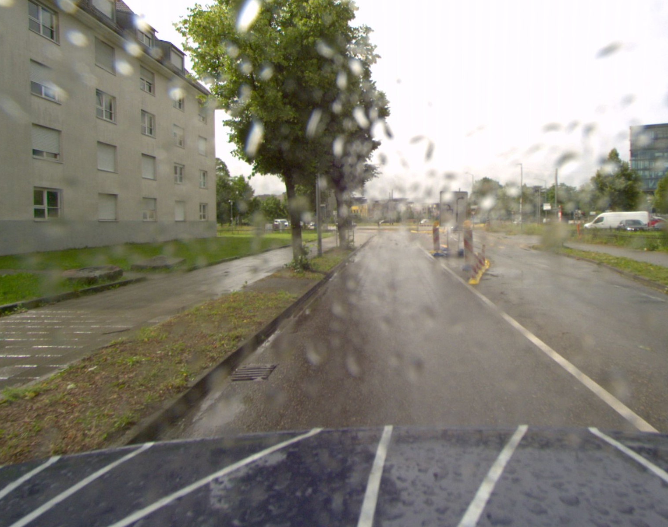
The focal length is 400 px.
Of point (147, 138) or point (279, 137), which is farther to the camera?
point (147, 138)

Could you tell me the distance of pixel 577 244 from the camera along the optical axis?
2194 centimetres

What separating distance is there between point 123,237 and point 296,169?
17.0 metres

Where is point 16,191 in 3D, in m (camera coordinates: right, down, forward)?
(-12.55, -3.01, 17.89)

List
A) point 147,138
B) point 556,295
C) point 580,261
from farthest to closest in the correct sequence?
point 147,138 > point 580,261 > point 556,295

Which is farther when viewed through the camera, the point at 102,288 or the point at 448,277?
the point at 448,277

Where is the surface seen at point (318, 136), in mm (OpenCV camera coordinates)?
(-361, -3429, 10646)

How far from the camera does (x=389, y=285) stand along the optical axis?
1042 cm

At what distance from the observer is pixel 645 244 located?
15997mm

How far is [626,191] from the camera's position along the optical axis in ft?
214

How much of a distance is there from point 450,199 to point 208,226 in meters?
23.4

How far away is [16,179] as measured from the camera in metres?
17.8

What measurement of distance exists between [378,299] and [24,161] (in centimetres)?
1729

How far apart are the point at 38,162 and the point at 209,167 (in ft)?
54.4

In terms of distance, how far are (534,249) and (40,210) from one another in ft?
76.7

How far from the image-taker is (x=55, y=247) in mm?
19855

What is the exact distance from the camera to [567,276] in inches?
424

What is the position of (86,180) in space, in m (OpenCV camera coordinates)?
(-12.00, -4.22, 21.47)

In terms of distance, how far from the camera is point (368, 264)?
51.8ft

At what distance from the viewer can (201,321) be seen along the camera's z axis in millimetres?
6705

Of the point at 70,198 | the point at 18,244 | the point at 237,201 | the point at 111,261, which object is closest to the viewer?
the point at 111,261

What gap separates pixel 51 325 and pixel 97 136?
18530 mm
